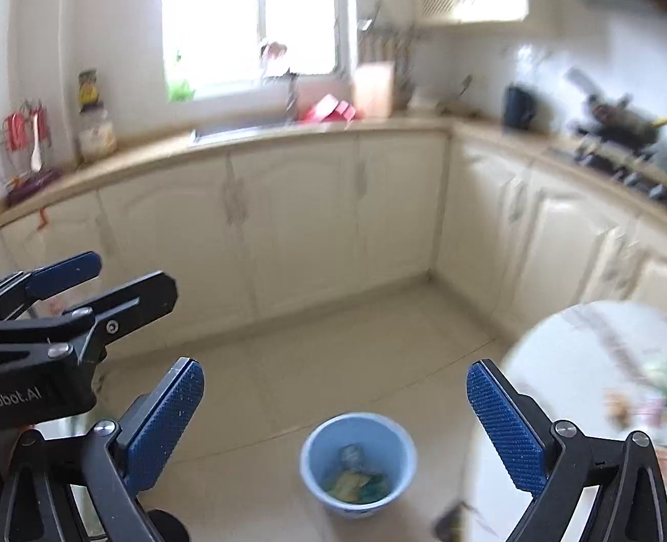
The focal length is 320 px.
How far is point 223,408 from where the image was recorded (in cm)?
100.1

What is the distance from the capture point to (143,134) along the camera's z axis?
3.868ft

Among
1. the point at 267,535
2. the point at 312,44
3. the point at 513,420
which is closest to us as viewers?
the point at 513,420

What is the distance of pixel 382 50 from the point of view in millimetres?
1432

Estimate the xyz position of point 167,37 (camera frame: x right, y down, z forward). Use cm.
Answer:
(-80.0, -112.6, 106.1)

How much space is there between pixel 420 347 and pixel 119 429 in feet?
4.297

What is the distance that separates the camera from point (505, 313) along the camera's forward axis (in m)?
1.146

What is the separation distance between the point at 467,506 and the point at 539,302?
1.020m

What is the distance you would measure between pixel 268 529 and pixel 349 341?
32.35 inches

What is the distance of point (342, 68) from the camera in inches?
58.51

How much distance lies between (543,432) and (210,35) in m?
1.796

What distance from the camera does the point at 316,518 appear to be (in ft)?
2.261

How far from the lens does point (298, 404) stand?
1.047 metres

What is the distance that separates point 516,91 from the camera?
116.2cm

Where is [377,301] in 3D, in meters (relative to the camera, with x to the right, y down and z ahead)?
(0.211, 0.149, 1.523)

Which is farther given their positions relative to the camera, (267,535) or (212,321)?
(212,321)

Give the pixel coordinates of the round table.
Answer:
(565, 349)

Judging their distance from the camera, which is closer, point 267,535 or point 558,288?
point 267,535
